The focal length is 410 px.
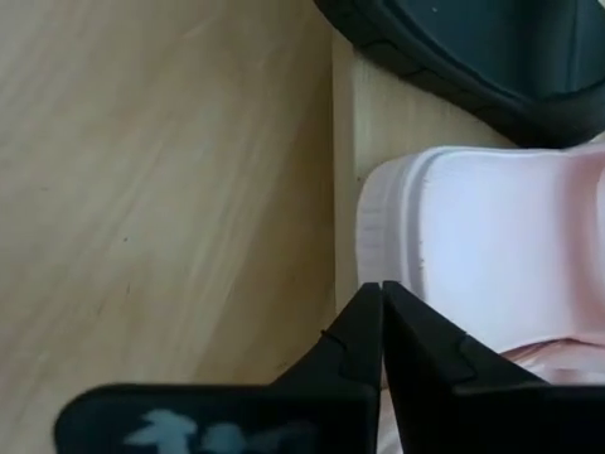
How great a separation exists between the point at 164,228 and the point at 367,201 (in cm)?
7.4

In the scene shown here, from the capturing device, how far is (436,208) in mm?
137

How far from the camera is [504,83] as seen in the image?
0.165m

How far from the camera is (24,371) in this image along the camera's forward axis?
5.05 inches

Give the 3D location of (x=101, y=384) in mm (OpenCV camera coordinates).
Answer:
(-66, 52, 139)

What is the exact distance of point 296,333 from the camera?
182mm

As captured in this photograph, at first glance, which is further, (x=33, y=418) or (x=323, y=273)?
(x=323, y=273)

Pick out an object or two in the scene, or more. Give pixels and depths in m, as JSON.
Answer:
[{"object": "slanted shelf board", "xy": [357, 126], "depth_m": 0.147}, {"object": "pink slide", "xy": [502, 240], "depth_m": 0.160}]

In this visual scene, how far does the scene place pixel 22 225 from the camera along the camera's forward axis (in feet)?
0.426

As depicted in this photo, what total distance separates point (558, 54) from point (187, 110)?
0.171 meters

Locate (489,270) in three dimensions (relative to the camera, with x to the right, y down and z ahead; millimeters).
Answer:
(74, 17, 154)

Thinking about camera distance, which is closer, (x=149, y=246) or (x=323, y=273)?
(x=149, y=246)

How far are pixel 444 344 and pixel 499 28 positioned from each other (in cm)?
15.8

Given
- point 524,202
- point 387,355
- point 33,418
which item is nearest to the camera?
point 387,355

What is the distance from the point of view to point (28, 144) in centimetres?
13.2

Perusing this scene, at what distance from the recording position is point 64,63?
0.138 meters

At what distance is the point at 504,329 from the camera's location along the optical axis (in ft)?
0.515

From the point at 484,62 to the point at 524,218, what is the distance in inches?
2.69
